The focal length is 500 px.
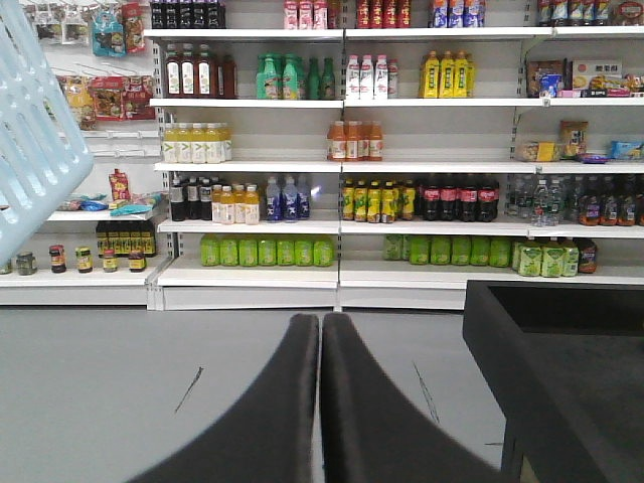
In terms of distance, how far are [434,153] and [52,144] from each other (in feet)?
7.873

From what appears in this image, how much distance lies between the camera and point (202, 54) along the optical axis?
2.246m

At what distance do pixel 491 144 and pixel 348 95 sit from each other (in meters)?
0.812

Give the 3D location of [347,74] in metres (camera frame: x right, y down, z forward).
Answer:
(0.131, -0.690, 2.280)

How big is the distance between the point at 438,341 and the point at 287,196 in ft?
3.090

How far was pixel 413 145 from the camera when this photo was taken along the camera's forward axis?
8.430 feet

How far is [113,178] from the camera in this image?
8.668 feet

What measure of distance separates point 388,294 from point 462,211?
510 mm

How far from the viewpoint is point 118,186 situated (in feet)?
8.421

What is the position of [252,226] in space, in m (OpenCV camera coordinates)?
(-0.313, 0.004, 2.336)

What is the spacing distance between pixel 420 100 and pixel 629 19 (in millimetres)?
1025

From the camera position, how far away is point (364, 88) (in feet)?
7.474

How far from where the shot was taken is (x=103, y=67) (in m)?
2.523

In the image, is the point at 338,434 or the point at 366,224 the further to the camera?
the point at 366,224

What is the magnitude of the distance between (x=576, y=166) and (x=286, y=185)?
1268mm

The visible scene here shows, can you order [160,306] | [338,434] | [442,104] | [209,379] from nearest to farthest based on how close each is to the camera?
[338,434] → [209,379] → [442,104] → [160,306]

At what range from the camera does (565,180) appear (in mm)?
2254

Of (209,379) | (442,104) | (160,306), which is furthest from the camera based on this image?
(160,306)

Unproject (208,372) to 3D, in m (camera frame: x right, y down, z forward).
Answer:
(-0.376, 0.503, 1.716)

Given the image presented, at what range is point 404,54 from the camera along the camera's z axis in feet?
8.006

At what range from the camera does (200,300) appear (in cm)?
238.7

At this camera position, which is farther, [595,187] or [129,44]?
[129,44]
